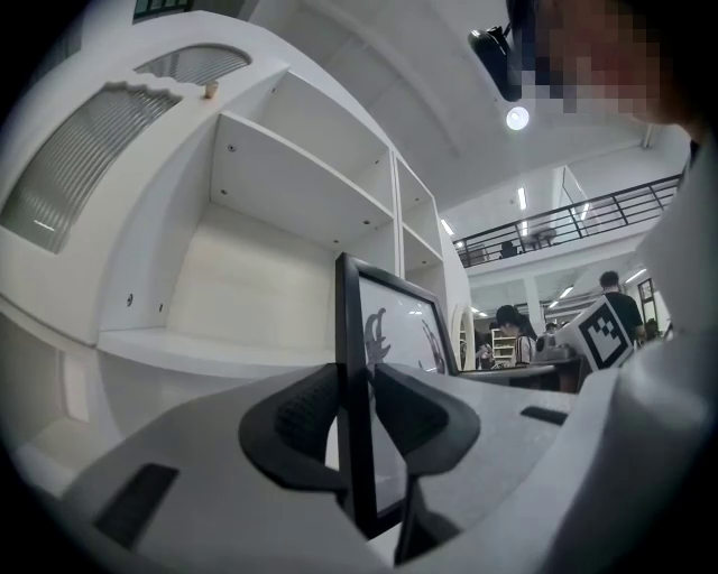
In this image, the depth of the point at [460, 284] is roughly 1655 millimeters.
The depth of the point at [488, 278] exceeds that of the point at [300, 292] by 2847 millimeters.
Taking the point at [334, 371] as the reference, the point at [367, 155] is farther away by 400 millimeters.
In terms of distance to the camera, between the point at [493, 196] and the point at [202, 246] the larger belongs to the point at [493, 196].
